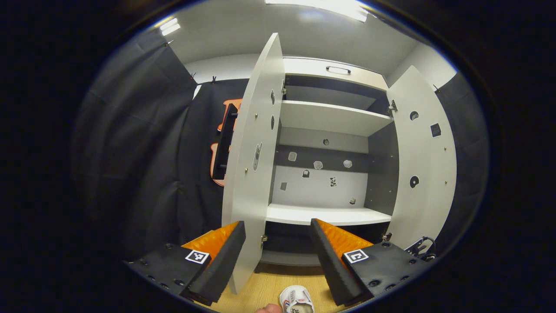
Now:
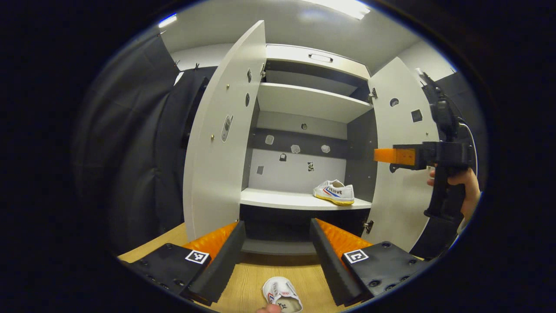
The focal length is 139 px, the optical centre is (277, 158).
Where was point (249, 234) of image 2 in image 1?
[271, 246]
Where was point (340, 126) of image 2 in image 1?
[361, 140]
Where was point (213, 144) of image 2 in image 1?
[246, 176]
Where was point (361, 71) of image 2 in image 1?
[379, 82]
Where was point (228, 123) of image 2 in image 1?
[258, 152]
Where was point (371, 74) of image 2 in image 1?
[388, 85]
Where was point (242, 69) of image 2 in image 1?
[266, 92]
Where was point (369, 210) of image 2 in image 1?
[388, 223]
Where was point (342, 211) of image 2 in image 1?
[363, 226]
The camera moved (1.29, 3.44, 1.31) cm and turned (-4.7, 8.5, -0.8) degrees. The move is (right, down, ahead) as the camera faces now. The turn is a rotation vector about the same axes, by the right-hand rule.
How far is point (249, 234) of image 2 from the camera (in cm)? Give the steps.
Same point in image 1: (271, 246)
Lens distortion: too large to triangulate
Depth ≈ 56.4 cm
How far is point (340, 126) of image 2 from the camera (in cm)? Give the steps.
Same point in image 1: (361, 140)
Lens distortion: too large to triangulate
Depth ≈ 70.0 cm
